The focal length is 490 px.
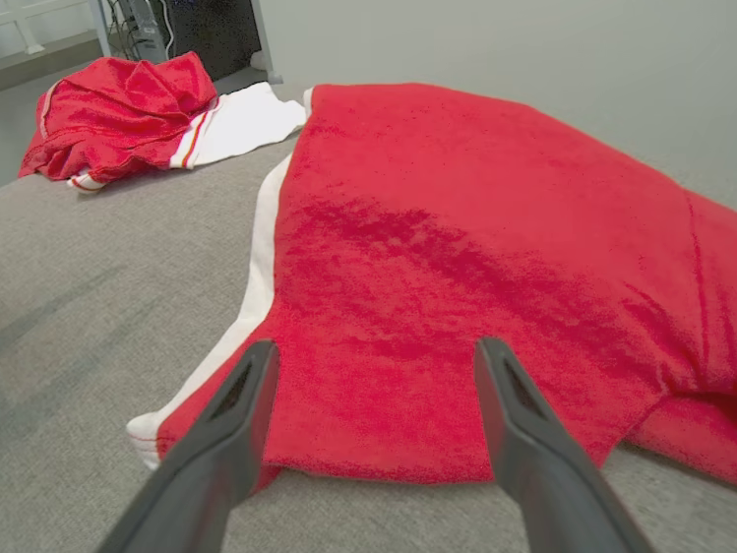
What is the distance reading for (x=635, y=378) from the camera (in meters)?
0.15

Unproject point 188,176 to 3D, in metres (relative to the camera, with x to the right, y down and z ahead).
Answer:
(-0.136, -0.074, 0.372)

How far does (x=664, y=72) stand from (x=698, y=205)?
497 mm

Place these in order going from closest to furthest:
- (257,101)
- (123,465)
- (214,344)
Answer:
(123,465) < (214,344) < (257,101)

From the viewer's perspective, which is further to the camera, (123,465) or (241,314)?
(241,314)

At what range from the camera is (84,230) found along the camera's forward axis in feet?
1.08

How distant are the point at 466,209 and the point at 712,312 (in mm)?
89

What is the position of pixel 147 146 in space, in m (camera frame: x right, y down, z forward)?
(-0.172, -0.100, 0.384)

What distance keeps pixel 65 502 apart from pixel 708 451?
9.00 inches

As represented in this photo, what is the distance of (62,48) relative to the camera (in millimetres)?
2315

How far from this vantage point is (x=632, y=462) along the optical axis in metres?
0.16

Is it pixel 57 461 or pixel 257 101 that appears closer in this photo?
pixel 57 461

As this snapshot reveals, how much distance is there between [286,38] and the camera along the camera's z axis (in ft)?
3.20

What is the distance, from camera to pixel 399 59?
0.82 meters

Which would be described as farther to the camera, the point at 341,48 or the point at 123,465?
the point at 341,48

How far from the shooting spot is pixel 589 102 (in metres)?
0.65

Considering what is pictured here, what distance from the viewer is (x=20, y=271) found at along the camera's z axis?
1.001 feet

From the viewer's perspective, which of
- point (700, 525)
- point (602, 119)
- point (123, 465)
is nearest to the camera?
point (700, 525)

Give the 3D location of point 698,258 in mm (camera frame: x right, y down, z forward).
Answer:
(112, -6, 165)

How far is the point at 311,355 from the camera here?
0.657 ft

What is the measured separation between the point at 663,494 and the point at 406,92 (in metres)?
0.20

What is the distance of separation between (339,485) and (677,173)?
297mm

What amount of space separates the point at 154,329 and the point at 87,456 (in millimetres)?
68
